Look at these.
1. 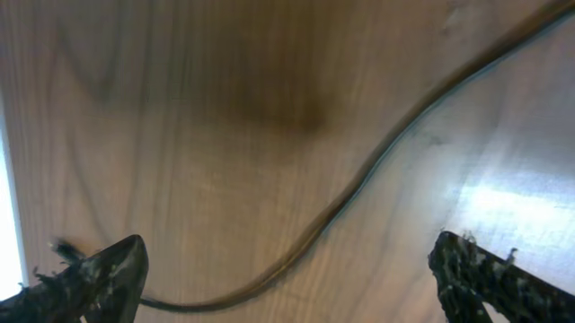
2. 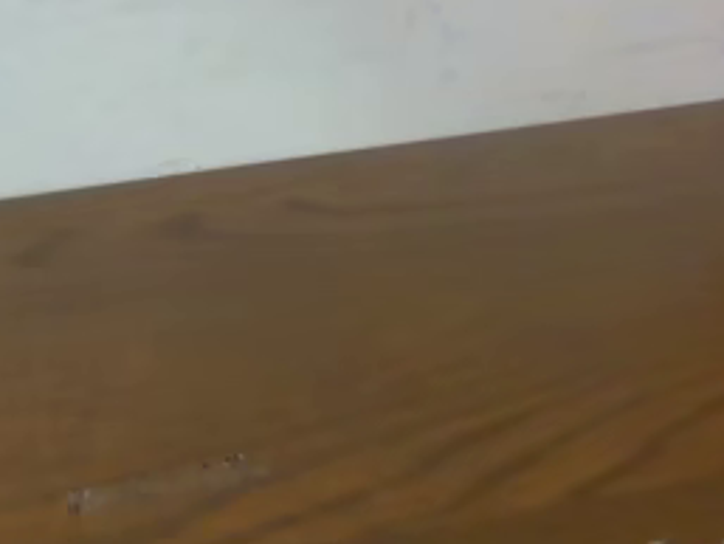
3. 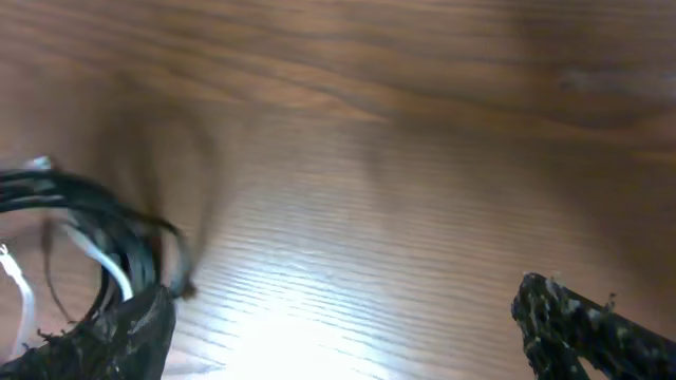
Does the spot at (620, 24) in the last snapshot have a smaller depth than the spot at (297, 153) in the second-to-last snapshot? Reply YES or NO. YES
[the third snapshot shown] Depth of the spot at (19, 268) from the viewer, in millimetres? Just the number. 254
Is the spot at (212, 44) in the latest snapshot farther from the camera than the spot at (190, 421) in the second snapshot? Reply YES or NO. NO
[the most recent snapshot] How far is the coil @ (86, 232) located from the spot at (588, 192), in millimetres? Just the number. 338
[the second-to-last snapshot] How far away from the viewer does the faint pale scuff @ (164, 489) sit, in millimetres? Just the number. 351
